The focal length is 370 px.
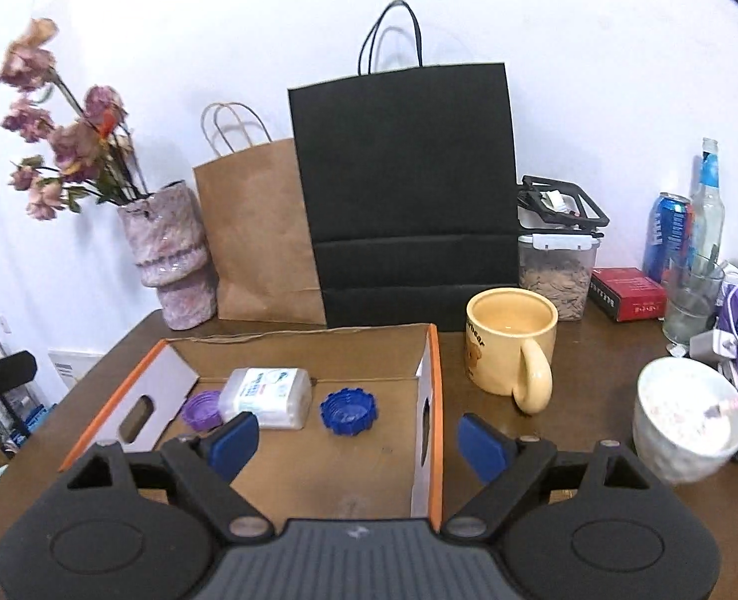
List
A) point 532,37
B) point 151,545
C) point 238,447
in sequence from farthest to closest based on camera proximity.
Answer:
point 532,37
point 238,447
point 151,545

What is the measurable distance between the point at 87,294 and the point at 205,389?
655 millimetres

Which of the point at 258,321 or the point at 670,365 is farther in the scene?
the point at 258,321

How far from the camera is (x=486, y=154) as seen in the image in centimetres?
36.8

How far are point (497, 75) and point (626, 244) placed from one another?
34.1 centimetres

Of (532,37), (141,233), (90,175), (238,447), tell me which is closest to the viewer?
(238,447)

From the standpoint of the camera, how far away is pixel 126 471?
2.52 inches

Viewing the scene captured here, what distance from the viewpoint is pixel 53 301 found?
82.9 centimetres

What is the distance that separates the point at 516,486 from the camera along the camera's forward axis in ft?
0.216

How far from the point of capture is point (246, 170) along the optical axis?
0.490 meters

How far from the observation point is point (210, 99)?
49.4 cm

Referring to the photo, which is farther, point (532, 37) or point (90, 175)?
point (90, 175)

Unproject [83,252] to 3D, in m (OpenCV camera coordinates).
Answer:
(-0.696, -0.134, 0.707)

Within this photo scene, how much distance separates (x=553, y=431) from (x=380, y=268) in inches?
10.85

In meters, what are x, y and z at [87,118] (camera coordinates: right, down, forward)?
(-0.363, -0.249, 0.337)

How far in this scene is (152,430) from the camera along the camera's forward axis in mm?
343

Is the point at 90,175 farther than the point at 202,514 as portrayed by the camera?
Yes

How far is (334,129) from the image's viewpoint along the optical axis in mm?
395

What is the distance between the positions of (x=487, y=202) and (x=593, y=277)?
231mm

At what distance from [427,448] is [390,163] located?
0.988 feet

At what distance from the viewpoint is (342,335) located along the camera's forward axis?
381 mm

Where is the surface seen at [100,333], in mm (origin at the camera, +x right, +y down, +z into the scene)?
(-749, 78, 835)

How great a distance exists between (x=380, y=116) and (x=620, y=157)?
0.353m
